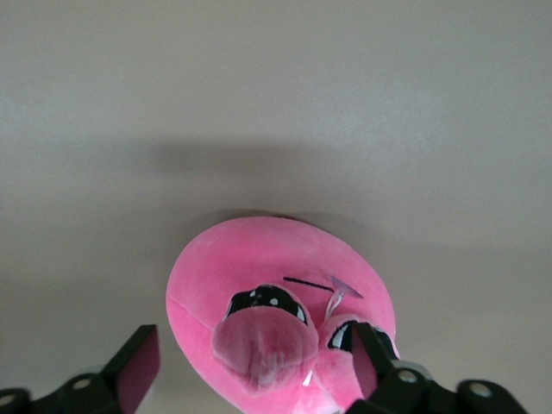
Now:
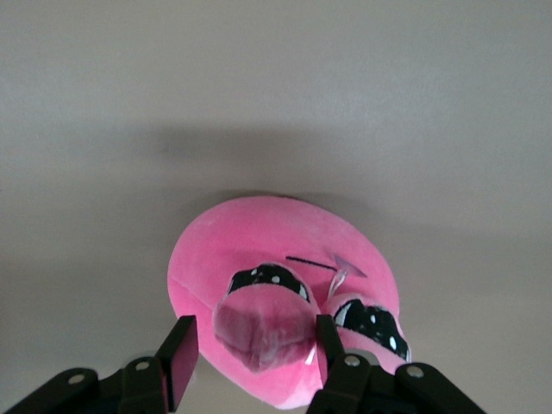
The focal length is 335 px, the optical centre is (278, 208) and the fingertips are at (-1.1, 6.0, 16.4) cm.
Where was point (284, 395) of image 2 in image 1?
out of view
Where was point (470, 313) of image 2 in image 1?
[466, 332]
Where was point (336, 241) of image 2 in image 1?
[333, 261]
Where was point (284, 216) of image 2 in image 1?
[282, 236]
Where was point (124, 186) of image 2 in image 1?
[123, 204]
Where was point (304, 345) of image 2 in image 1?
[301, 368]
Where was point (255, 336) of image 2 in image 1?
[253, 358]
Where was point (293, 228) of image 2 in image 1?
[291, 248]
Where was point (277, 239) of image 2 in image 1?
[275, 260]
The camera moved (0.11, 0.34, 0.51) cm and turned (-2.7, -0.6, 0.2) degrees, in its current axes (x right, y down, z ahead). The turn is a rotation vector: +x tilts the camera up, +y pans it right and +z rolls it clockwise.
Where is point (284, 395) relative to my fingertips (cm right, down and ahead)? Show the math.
Match in image 1: out of view, so can't triangulate
Estimated depth ≈ 19.0 cm
Right of the camera = (x - centre x) × depth / focal length = (284 - 278) × 19.0 / 335 = 0.3 cm
Down from the camera = (y - centre y) × depth / focal length = (395 - 208) × 19.0 / 335 = 10.6 cm
Offset = (right, down, depth) - fingertips = (0.3, 10.6, 19.0) - (-1.1, 6.0, 16.4) = (1.4, 4.6, 2.6) cm
Between the fingers? no
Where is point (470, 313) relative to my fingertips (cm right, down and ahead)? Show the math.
Match in image 1: (466, 332)
Lens distortion: small
Corrected for the turn = (466, 332) rotated by (2.7, 0.6, -0.2) degrees = (468, 314)
Disparity in x = 468 - 470 = -2 px, too small to triangulate
Estimated depth ≈ 33.1 cm
Right of the camera ≈ 19.2 cm
Down from the camera ≈ 10.5 cm
Offset = (right, down, depth) - fingertips = (19.2, 10.5, 33.1) - (-1.1, 6.0, 16.4) = (20.3, 4.5, 16.7) cm
Between the fingers? no
